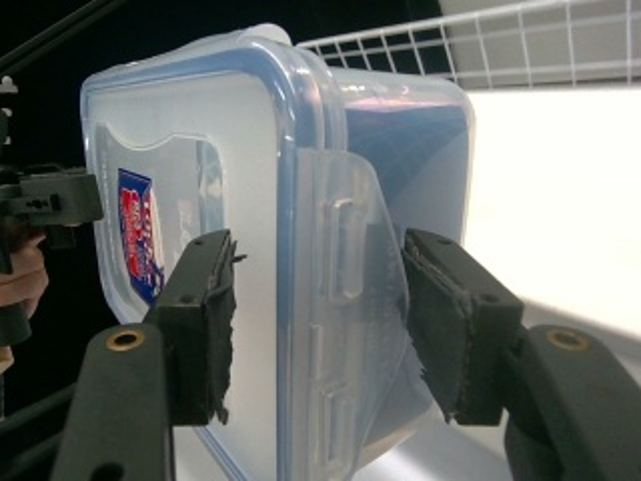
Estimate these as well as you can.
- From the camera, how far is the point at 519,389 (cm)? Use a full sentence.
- The point at 519,389 is at a depth of 7 centimetres.
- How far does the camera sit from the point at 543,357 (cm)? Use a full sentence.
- In this image, the depth of the point at 543,357 is roughly 7 centimetres.
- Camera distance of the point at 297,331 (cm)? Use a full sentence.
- From the lens, the point at 297,331 is about 9 centimetres away.
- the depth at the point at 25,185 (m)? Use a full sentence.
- The point at 25,185 is at a depth of 0.20 metres.
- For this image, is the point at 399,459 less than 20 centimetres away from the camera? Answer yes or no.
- no
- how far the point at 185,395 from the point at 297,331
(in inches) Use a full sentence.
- The 3D distance between the point at 185,395 and the point at 297,331 comes to 1 inch.
